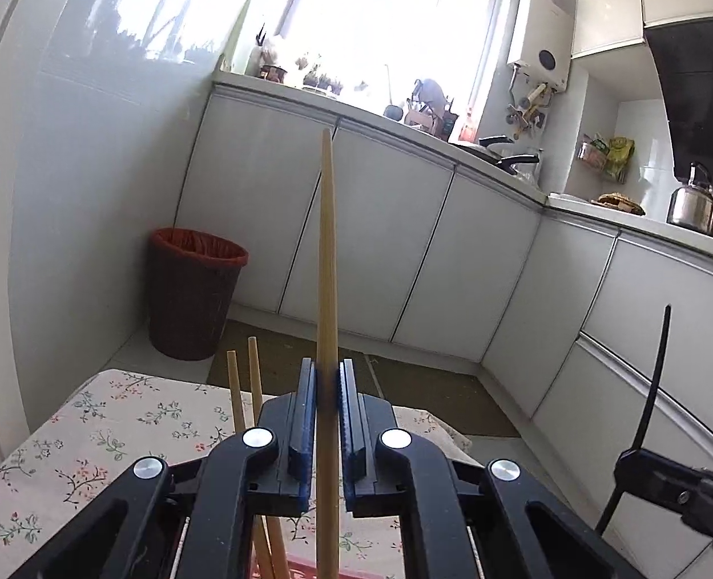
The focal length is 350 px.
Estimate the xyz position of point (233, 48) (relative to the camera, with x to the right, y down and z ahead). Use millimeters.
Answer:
(-356, -727, 831)

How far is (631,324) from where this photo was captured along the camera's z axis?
2.323 ft

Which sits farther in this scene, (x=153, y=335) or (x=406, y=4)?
(x=406, y=4)

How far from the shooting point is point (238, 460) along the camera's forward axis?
0.228 feet

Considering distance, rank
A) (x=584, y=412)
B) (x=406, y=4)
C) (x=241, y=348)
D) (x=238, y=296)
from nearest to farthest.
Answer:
(x=584, y=412) < (x=241, y=348) < (x=238, y=296) < (x=406, y=4)

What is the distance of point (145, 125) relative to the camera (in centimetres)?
56.7

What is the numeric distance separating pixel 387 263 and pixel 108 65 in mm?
944

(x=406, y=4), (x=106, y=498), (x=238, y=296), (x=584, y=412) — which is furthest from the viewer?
(x=406, y=4)

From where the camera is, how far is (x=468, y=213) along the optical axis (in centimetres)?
111.5

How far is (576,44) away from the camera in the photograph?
1.244 meters

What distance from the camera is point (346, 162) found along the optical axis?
1.003m

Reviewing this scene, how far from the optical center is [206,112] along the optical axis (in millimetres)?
884

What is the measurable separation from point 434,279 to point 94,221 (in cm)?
99.9

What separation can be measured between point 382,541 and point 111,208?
69.2cm

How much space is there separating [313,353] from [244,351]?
23.0 cm

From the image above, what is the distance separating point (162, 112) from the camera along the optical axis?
0.616 metres

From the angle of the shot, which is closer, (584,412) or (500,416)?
(584,412)

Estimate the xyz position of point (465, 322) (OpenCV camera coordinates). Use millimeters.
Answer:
(401, 119, 1250)

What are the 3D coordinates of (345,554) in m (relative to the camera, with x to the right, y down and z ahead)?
(-0.005, 0.236, 0.249)

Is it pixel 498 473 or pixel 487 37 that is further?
pixel 487 37

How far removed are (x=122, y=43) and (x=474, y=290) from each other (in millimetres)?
1221

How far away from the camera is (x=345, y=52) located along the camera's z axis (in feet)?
4.734

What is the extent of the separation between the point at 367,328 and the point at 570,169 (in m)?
1.189
